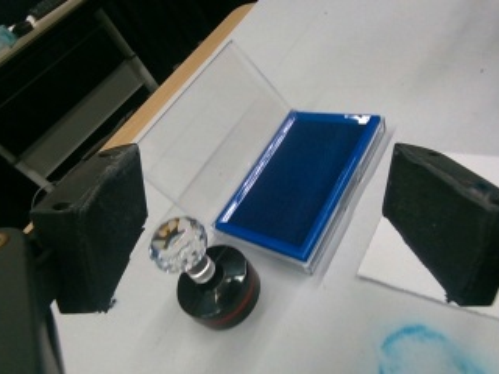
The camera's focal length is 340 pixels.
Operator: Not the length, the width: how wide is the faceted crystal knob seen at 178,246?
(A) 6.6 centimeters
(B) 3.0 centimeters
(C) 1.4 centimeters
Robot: (B)
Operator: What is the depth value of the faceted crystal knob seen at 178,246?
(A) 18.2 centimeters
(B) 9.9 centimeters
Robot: (A)
